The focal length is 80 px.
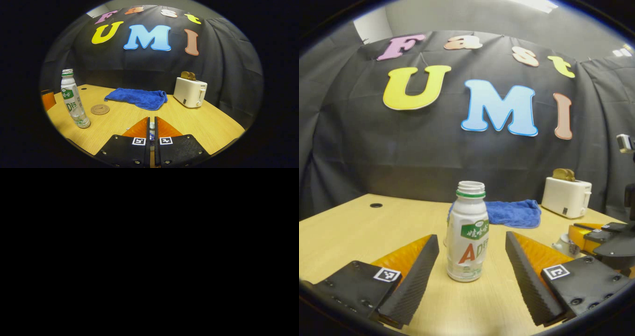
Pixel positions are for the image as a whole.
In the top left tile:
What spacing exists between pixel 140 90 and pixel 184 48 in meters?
0.53

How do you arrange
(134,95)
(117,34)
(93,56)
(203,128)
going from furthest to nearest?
(93,56), (117,34), (134,95), (203,128)

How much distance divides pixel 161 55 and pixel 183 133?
1.829 ft

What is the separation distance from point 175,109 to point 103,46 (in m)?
0.78

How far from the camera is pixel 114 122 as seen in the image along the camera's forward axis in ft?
0.68

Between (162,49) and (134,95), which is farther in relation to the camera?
(162,49)

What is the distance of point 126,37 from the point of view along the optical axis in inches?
18.51

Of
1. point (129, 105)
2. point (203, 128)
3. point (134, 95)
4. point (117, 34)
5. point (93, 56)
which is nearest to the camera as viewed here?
point (203, 128)

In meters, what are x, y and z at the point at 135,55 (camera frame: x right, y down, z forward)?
(-0.115, -0.262, 0.518)

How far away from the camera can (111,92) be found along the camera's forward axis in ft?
1.52

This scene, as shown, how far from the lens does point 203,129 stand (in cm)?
17.3

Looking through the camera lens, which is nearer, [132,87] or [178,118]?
[178,118]

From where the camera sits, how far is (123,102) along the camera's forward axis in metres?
0.39

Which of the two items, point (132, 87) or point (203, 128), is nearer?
point (203, 128)

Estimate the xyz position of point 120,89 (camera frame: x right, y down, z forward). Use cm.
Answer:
(-22.1, 3.0, 52.8)

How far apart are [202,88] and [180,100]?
16.6cm

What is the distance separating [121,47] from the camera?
0.49 metres

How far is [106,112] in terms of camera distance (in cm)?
25.7

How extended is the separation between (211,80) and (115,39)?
945mm

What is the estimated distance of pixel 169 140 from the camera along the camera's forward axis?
6.0 centimetres

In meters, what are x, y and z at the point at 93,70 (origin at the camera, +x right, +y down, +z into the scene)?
(-0.533, -0.160, 0.533)

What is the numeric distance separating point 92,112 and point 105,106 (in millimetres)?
79

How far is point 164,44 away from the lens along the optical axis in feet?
1.61
